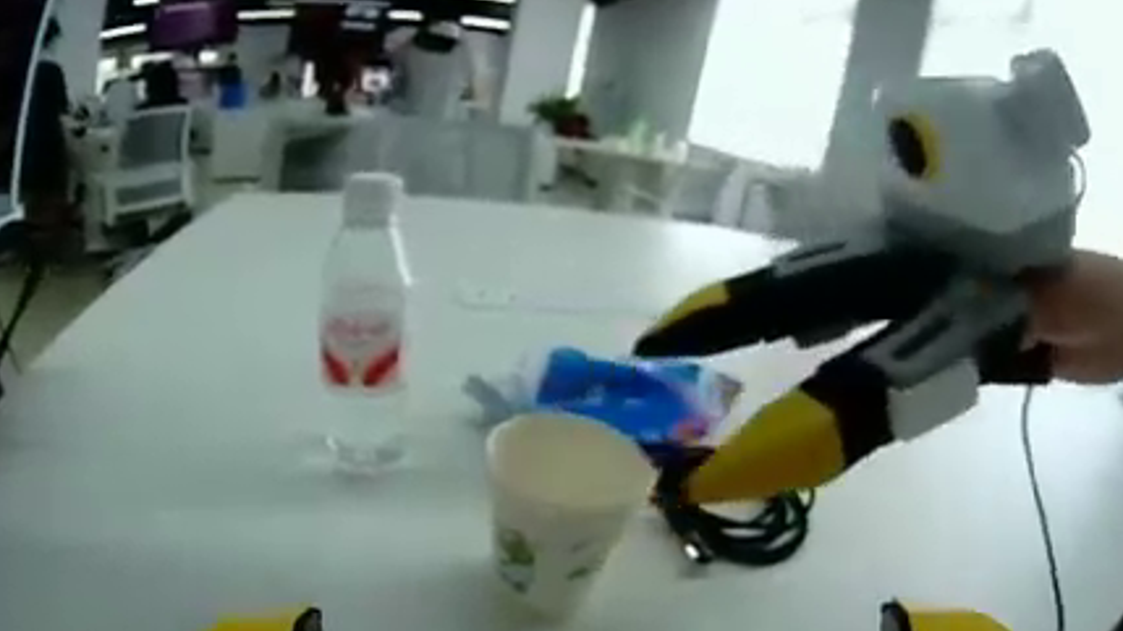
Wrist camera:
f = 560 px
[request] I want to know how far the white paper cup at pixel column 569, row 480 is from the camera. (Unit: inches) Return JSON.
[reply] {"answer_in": 10.1}
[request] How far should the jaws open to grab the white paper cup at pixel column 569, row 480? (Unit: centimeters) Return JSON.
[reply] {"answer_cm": 6.2}
